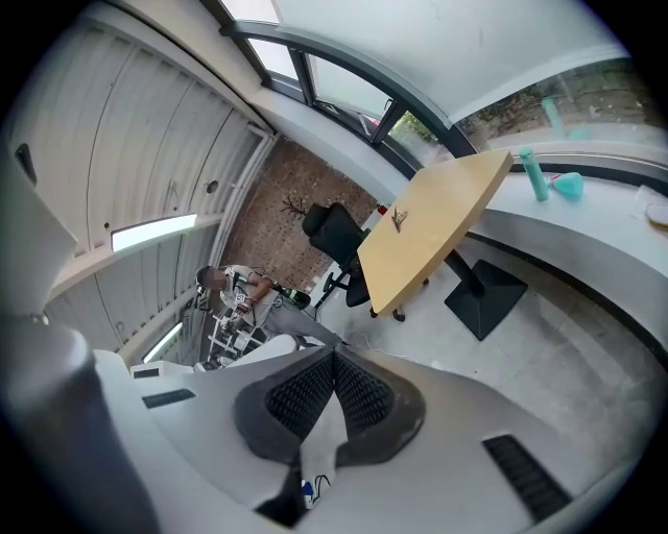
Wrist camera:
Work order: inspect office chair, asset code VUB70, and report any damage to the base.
Find the distance between the surface at (324, 259) and the camera.
10.5 feet
Which sits closer to the camera, the spot at pixel (398, 218) or the surface at (299, 263), in this frame?
The spot at pixel (398, 218)
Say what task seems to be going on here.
No clear task is under way, as the gripper is empty and not touching any object.
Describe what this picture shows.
A wide fisheye view from a gripper shows a room with a light wooden table, a black office chair, a person beside some equipment, a brick wall and a windowsill with teal objects on it.
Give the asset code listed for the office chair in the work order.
The asset code listed for the office chair is VUB70.
For this image, determine the depth of the table at pixel (433, 229).
1.3 feet
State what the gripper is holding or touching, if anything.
Nothing
